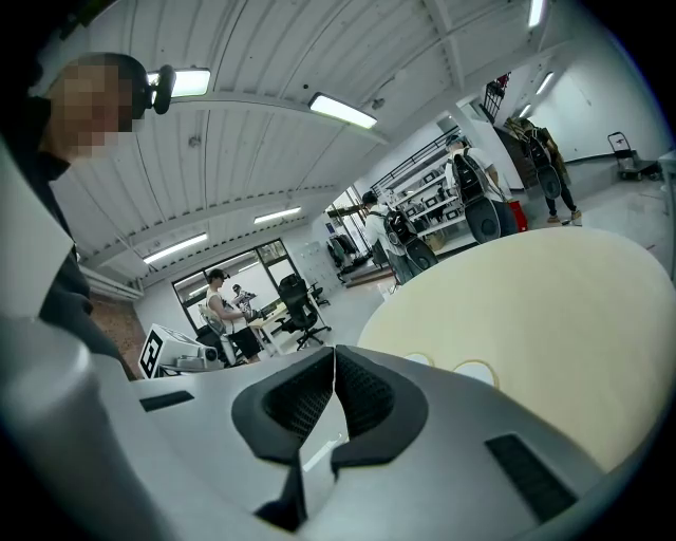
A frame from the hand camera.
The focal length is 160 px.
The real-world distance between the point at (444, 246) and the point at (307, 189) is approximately 11.9ft.
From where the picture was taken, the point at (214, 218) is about 8.3ft away.
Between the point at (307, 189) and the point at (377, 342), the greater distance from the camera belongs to the point at (307, 189).
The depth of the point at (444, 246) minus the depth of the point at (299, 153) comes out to 1.9ft.
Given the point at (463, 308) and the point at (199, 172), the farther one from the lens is the point at (199, 172).
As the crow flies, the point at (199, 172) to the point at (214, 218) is 3.5ft.
